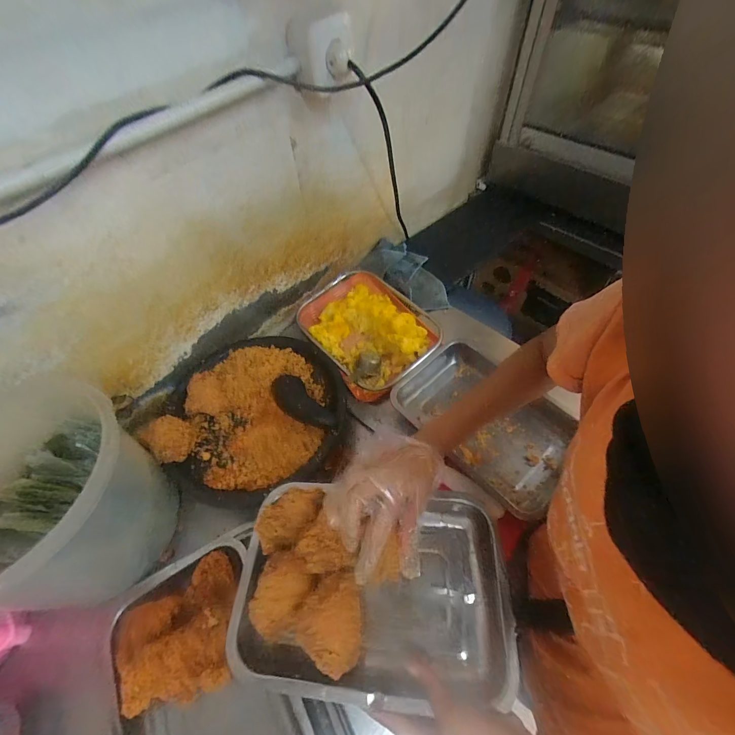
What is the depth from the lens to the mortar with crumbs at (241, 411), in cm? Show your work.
Opposite edges: (187, 490), (323, 353)
Real size across the view: about 35.6 cm
Size in the image = sqrt((323 - 187)^2 + (490 - 353)^2) = 193 px
Focal length: about 350 px
Depth = focal length * real size / size in the image = 350 * 35.6 / 193 = 64.6 cm
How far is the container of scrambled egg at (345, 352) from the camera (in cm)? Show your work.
Opposite edges: (326, 286), (406, 375)
Real size across the view: about 26.3 cm
Size in the image = sqrt((406 - 326)^2 + (375 - 286)^2) = 120 px
Depth = focal length * real size / size in the image = 350 * 26.3 / 120 = 76.7 cm
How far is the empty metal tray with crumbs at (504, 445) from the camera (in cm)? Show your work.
Opposite edges: (391, 391), (560, 472)
Real size across the view: about 33.7 cm
Size in the image = sqrt((560 - 391)^2 + (472 - 391)^2) = 187 px
Depth = focal length * real size / size in the image = 350 * 33.7 / 187 = 63.1 cm
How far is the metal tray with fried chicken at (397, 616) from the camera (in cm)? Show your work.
Opposite edges: (229, 627), (515, 627)
Real size across the view: about 33.2 cm
Size in the image = 515 - 229 = 286 px
Depth = focal length * real size / size in the image = 350 * 33.2 / 286 = 40.6 cm
